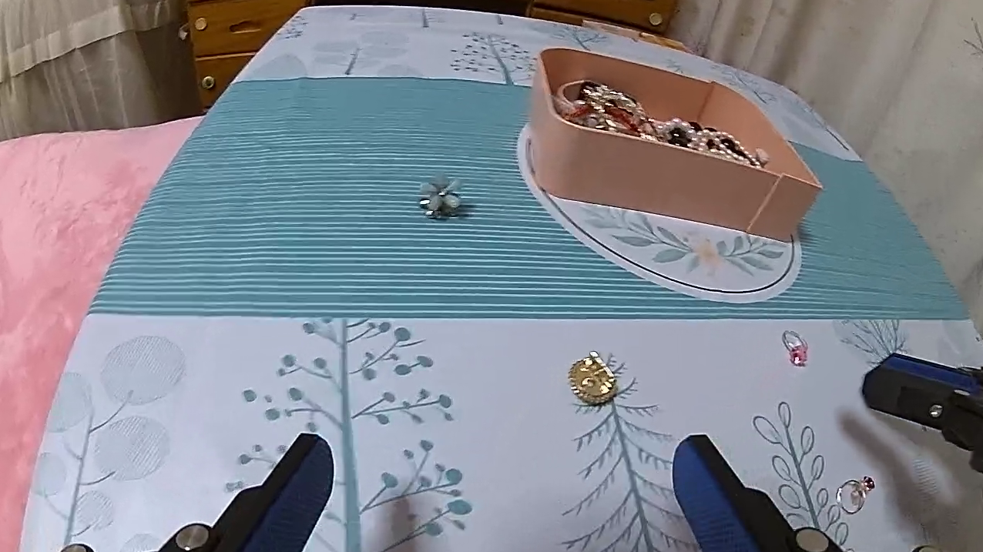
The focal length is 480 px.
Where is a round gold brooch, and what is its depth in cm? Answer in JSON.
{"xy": [593, 379], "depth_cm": 18.2}
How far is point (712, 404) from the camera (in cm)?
18.8
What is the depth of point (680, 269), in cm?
23.7
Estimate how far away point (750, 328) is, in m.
0.219
